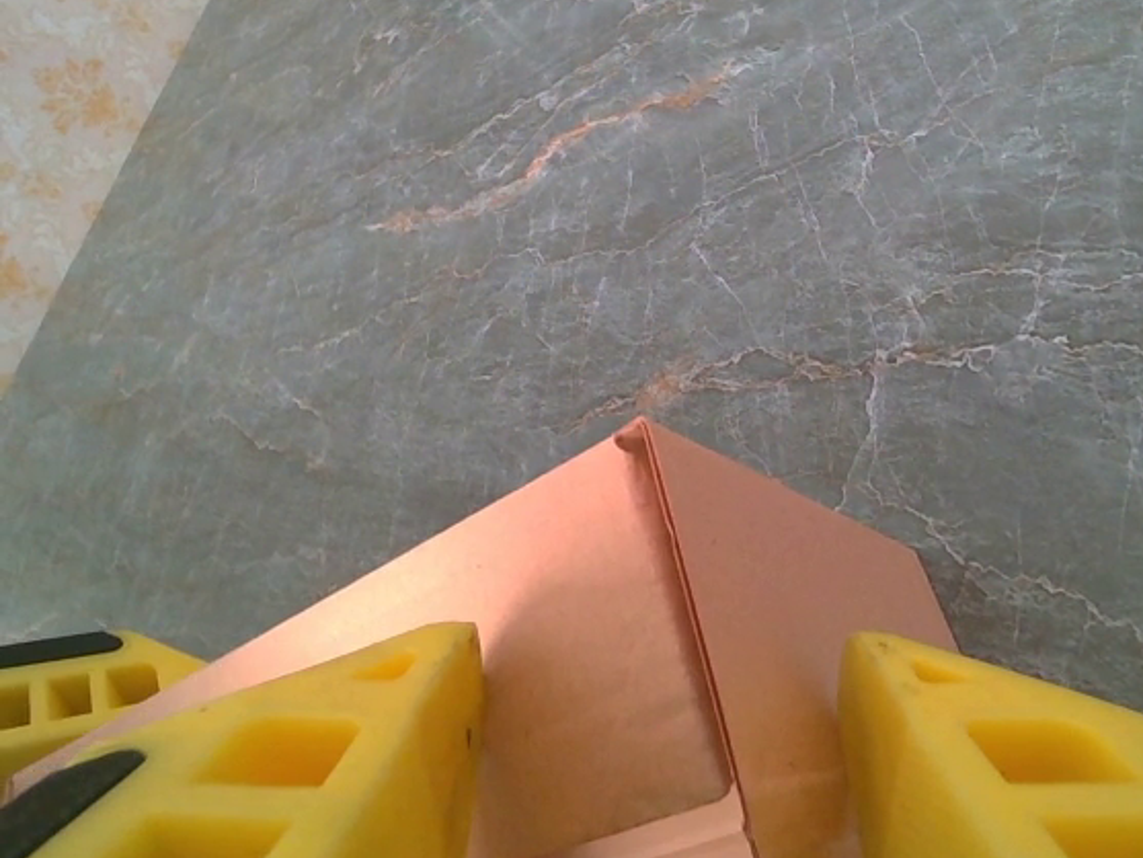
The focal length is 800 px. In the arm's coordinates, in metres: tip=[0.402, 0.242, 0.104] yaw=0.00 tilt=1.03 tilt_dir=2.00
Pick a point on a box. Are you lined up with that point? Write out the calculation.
Box: pixel (585, 674)
Spot straight below the gripper: (668, 670)
Offset right in the picture ~ -0.004 m
Offset up in the picture ~ -0.001 m
Picture right, in the arm's axes = (cos(yaw), sin(yaw)) = (cos(0.00), sin(0.00)) = (1.000, 0.000)
Picture up, in the arm's axes = (-sin(yaw), cos(yaw)) = (0.000, 1.000)
Move = offset right * picture right + offset up * picture up = -0.004 * (1.000, 0.000) + (-0.001) * (0.000, 1.000) = (-0.004, -0.001) m
New position = tip + move = (0.402, 0.242) + (-0.004, -0.001) = (0.398, 0.241) m
Distance to move = sqrt((-0.004)**2 + (-0.001)**2) = 0.004 m
Lined up (within 0.02 m)? 0.004 < 0.02, so yes
